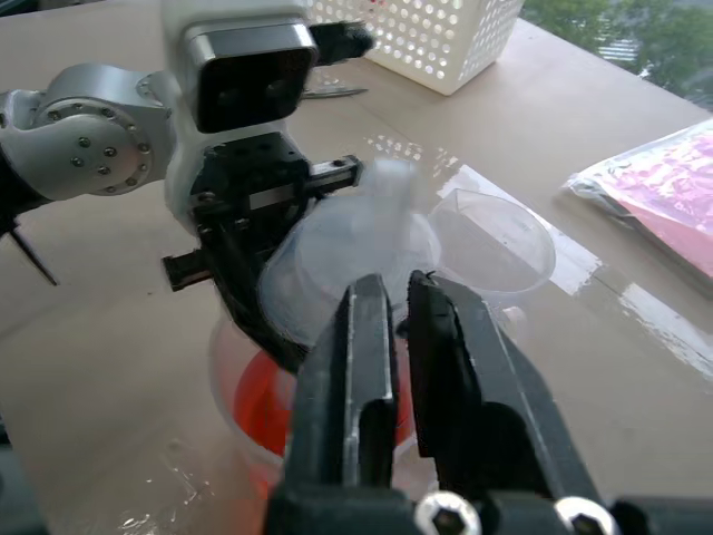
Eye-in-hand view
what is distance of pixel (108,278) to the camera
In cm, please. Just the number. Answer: 29.3
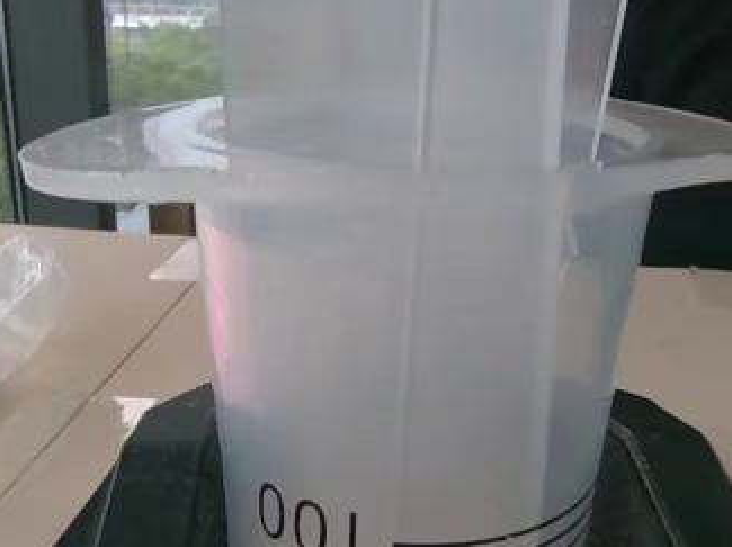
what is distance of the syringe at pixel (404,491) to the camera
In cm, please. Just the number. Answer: 6.7
